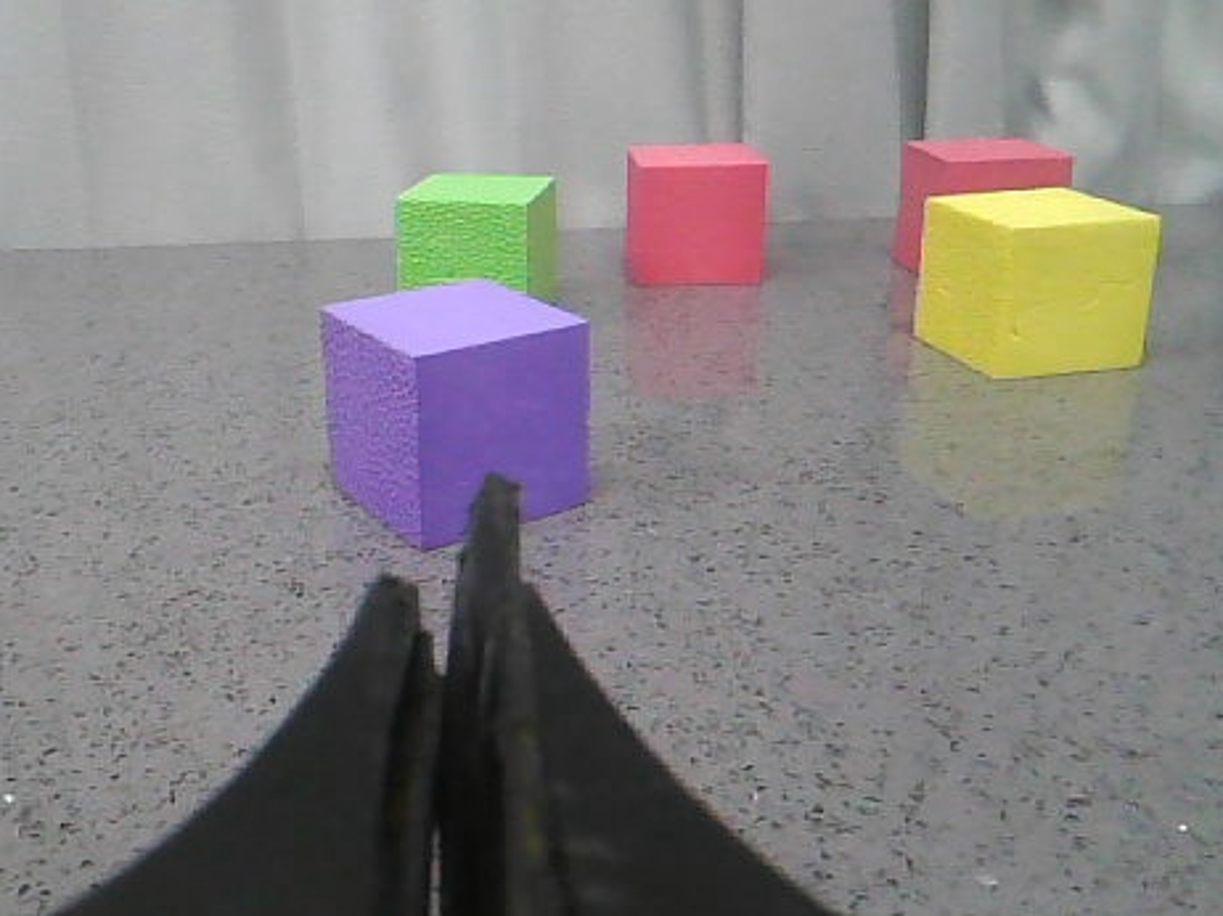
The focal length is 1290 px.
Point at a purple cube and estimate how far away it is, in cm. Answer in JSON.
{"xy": [453, 379], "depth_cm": 35.9}
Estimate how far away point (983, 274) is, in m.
0.497
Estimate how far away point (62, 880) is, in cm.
24.6
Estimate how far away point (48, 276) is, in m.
0.686
